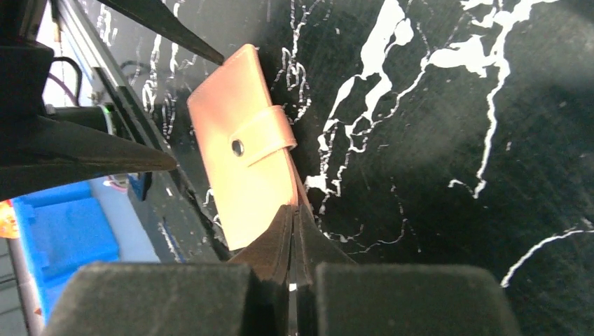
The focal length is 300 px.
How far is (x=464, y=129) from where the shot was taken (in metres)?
0.10

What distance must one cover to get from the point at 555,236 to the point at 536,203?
1.1 cm

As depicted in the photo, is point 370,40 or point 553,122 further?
point 370,40

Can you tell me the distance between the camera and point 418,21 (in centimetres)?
10.7

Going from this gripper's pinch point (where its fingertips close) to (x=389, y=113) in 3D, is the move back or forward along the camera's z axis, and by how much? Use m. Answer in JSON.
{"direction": "back", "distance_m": 0.028}

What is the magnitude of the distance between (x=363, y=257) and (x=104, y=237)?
0.52 m

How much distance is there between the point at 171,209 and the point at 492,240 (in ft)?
0.96

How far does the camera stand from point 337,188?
0.15m

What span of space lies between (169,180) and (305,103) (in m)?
0.21

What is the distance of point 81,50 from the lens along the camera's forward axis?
1.509ft

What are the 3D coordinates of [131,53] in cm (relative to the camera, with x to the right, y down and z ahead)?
(-17.2, -12.2, 31.1)

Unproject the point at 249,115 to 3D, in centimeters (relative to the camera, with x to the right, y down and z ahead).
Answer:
(-2.6, -3.0, 16.4)

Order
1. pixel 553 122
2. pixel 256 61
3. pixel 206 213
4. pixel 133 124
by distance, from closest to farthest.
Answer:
pixel 553 122 → pixel 256 61 → pixel 206 213 → pixel 133 124

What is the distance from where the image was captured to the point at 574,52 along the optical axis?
0.08 metres

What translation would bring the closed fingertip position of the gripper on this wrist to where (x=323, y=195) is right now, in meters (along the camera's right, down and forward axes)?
(0.015, -0.006, 0.006)

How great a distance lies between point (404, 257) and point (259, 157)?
0.09 metres

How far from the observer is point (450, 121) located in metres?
0.11

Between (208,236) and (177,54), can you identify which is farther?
(208,236)

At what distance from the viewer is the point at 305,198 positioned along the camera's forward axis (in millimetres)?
161

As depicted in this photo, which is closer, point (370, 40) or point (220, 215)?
point (370, 40)

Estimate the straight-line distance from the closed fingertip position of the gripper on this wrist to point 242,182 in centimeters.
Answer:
4.1

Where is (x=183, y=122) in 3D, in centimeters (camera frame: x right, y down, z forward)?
(-9.6, -4.0, 25.3)

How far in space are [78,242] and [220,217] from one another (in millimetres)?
431

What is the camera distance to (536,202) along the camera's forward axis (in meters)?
0.09

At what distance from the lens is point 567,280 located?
0.09 meters

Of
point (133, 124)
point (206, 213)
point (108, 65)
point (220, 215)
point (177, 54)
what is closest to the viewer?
point (220, 215)

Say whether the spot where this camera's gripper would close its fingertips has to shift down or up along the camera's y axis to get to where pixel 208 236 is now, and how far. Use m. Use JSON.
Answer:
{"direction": "down", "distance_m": 0.040}
